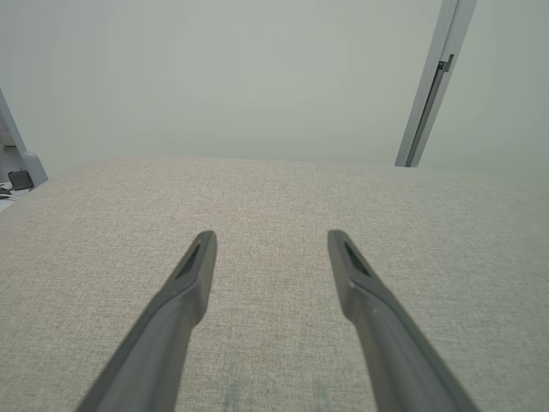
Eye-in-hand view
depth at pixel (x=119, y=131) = 69.0 centimeters
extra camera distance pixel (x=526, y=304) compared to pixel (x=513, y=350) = 2.9 centimeters
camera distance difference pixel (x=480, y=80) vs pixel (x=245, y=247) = 36.5 centimeters
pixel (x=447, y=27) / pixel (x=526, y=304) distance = 59.7 centimeters
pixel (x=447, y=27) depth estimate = 56.9 centimeters
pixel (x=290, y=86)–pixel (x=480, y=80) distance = 42.6 centimeters
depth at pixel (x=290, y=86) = 62.9 centimeters
